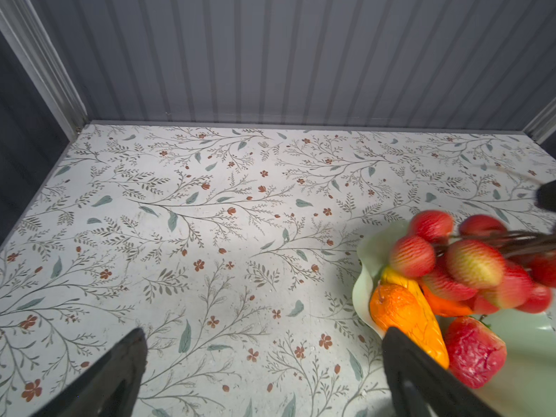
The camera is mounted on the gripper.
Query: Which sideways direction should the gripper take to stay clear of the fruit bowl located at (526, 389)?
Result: left
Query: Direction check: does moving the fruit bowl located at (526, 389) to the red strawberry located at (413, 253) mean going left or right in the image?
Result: left
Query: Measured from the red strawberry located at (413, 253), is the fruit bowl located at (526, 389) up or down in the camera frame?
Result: down
